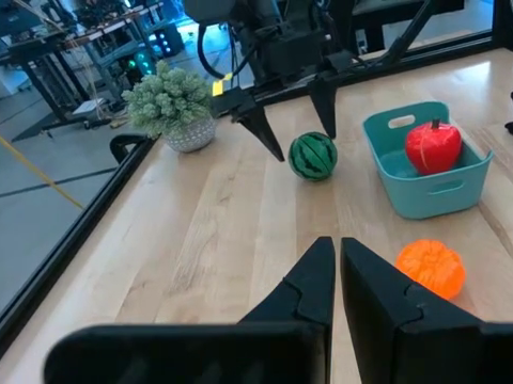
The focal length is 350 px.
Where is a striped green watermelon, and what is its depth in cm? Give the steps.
Position in the image: (312, 154)
Endpoints: (289, 156), (337, 156)
Span in pixels = 337 - 289 = 48 px
Real span ≈ 6.0 cm
Depth = focal length · real span / span in pixels = 350 · 6.0 / 48 = 43.8 cm
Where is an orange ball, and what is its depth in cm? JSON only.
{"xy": [429, 261], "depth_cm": 26.2}
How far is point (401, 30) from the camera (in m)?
1.02
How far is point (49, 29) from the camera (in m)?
3.55
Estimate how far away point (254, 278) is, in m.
0.34
